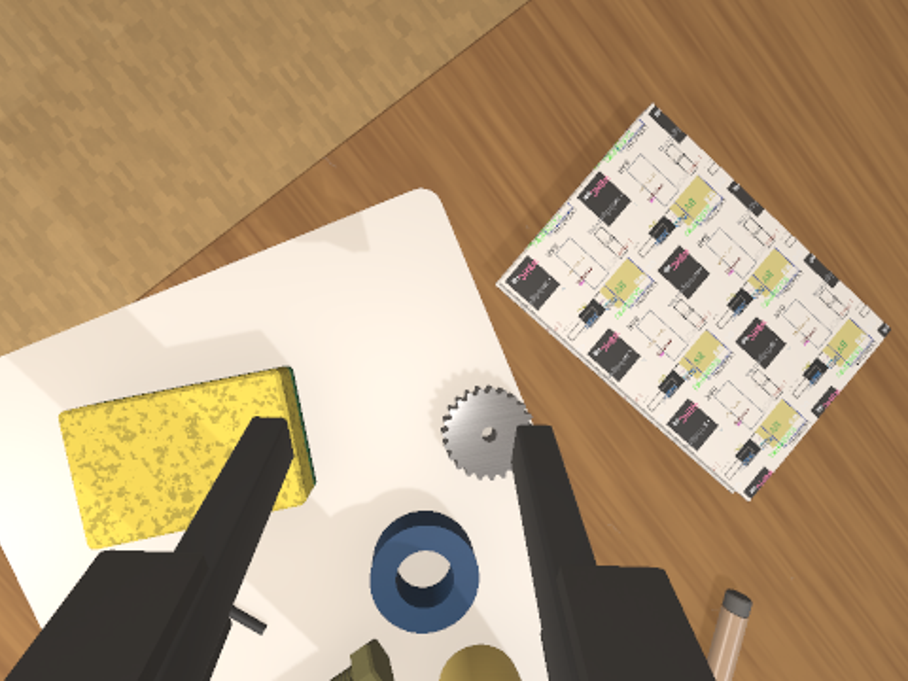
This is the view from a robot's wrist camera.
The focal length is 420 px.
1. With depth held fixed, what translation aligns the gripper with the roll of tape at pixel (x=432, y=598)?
Right: 0.9 centimetres and down: 15.0 centimetres
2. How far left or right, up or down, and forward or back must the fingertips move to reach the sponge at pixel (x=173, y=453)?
Left: 12.2 centimetres, down: 5.9 centimetres and forward: 5.1 centimetres
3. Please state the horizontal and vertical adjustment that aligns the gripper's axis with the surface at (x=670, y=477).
Right: 15.3 centimetres and down: 10.7 centimetres
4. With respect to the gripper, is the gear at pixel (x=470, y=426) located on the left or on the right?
Right
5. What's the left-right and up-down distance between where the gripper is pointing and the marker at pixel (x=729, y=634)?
Right: 18.5 centimetres and down: 18.1 centimetres
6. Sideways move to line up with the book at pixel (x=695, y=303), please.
Right: 15.8 centimetres
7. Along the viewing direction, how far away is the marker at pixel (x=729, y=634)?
25.0 centimetres
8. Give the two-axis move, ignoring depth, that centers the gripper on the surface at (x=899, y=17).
Right: 29.2 centimetres and up: 13.6 centimetres
